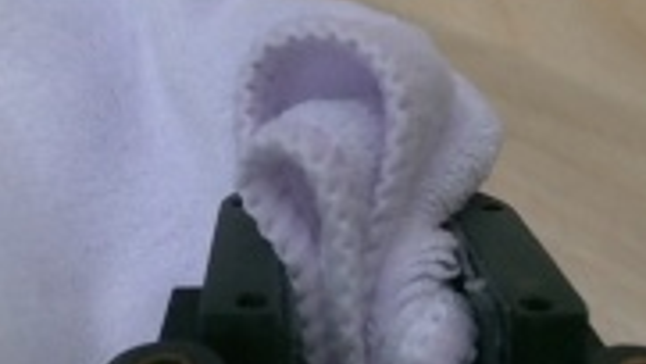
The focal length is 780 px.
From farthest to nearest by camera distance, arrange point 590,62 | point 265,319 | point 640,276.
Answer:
1. point 590,62
2. point 640,276
3. point 265,319

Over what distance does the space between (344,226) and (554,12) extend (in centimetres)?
9.3

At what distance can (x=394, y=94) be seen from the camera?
0.091 meters

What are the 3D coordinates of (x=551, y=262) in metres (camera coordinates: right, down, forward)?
(0.024, 0.009, 0.084)

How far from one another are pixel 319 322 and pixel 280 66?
33 mm

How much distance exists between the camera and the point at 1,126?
0.166m

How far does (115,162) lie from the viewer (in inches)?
6.27

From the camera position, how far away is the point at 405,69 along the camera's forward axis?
92 millimetres

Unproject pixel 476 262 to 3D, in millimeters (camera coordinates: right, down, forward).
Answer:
(17, 9, 86)

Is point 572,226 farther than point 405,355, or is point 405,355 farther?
point 572,226

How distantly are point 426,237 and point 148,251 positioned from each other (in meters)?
0.068

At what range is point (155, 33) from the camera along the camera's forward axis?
17.0 centimetres

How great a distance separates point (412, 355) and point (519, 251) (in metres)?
0.017

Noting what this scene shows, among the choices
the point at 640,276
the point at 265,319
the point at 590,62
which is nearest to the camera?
the point at 265,319

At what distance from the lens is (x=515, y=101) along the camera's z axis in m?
0.152

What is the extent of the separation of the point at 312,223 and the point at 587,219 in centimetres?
6.6

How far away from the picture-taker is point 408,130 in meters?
0.091

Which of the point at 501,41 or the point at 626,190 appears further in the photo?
the point at 501,41

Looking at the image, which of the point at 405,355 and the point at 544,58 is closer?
the point at 405,355

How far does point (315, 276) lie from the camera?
0.286 ft

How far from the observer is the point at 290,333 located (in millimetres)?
81

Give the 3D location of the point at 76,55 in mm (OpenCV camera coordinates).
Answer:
(-56, -29, 175)
